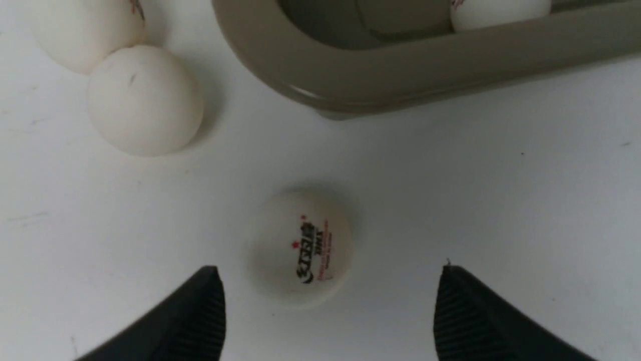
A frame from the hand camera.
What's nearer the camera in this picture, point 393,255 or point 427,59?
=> Point 427,59.
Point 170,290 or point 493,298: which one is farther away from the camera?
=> Point 170,290.
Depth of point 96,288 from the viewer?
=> Around 0.163 meters.
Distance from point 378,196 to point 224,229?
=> Around 0.063 meters.
